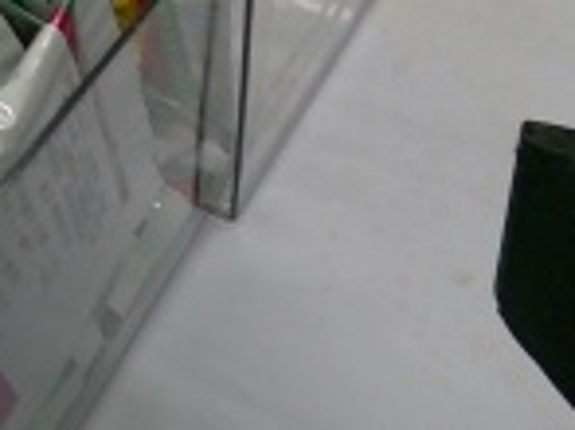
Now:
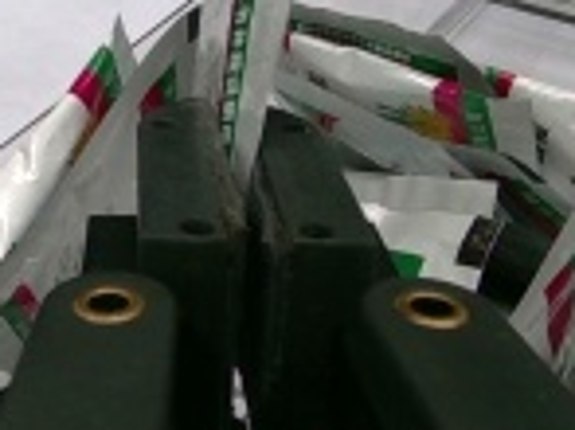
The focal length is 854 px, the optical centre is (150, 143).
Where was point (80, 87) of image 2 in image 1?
out of view
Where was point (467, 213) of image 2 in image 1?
out of view
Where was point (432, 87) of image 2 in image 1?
out of view
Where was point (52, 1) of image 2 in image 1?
out of view
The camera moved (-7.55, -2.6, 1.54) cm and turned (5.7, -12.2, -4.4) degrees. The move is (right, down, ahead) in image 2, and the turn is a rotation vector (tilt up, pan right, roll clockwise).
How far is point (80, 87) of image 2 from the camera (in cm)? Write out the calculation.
Same point in image 1: out of view, so can't triangulate
Depth ~ 17.9 cm
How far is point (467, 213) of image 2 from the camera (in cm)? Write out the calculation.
Same point in image 1: out of view, so can't triangulate
Depth ~ 15.2 cm
